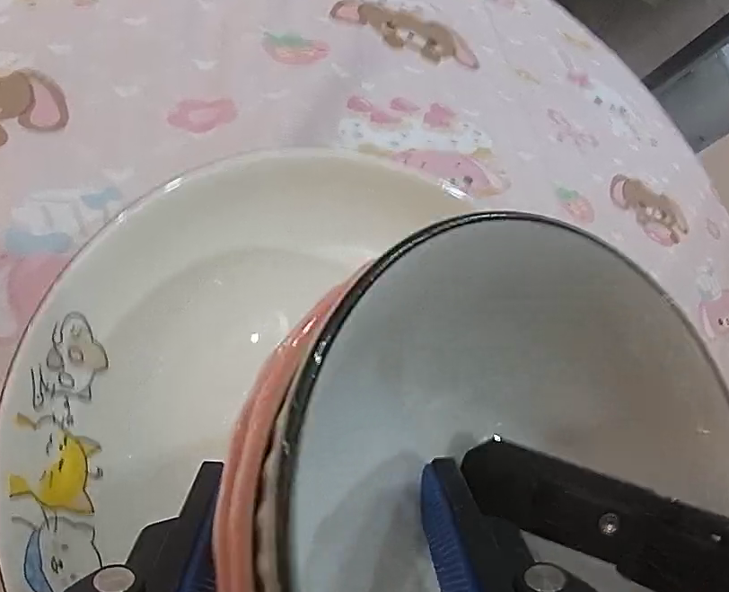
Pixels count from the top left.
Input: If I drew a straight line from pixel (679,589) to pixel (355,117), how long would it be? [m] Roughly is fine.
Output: 0.22 metres.
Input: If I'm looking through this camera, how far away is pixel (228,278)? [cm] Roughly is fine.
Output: 16 centimetres.
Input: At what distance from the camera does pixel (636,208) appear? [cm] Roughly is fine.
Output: 34 centimetres.
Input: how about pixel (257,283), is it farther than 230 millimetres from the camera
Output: No.
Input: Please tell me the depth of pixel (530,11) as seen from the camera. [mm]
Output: 382 millimetres.
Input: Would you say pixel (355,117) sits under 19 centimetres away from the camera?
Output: No.
